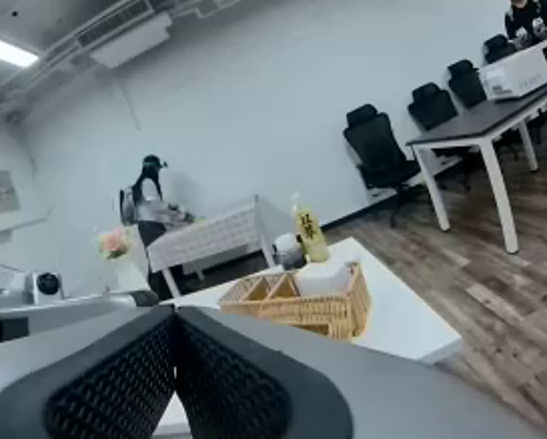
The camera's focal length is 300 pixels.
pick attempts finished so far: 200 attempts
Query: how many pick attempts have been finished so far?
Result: 200 attempts have been finished so far.
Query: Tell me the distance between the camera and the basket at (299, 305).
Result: 0.56 m
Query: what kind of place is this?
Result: an office-like room
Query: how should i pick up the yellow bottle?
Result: grip it gently around the middle and keep it upright so it doesn't tip or spill.
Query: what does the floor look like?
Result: it has a brownish-grey wood plank pattern.
